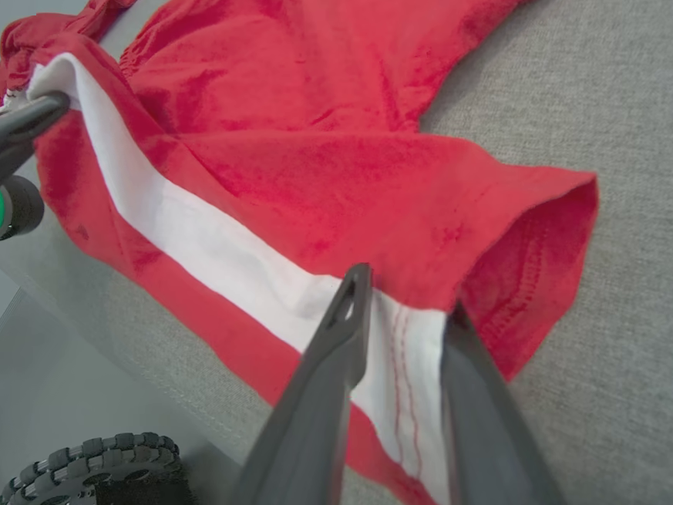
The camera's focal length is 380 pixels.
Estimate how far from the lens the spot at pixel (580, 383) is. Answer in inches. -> Approx. 3.9 in
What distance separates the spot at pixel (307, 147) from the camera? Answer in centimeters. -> Approx. 15.2 cm
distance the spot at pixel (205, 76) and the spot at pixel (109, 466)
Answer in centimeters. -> Approx. 32.4 cm
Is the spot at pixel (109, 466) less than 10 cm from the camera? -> No
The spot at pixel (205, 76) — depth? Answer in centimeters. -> Approx. 22.1 cm
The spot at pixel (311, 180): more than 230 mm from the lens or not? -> No
